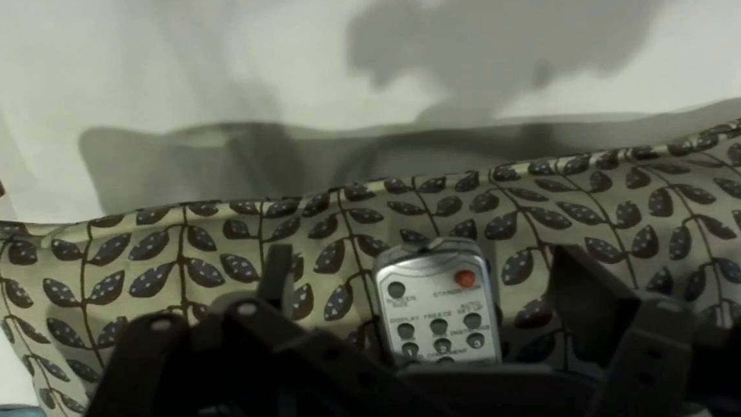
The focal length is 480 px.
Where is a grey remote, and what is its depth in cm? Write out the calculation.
Pixel: (437, 311)
Edge pixels: (377, 309), (492, 298)
Span in pixels = √((492 - 377)² + (309 - 298)²) = 116 px
Real span ≈ 4.8 cm
Distance = focal length × real span / span in pixels = 480 × 4.8 / 116 = 19.9 cm
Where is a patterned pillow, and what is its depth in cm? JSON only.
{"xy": [639, 204], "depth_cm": 24.5}
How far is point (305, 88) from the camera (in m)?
0.309
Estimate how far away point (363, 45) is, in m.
0.297
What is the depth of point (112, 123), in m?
0.319
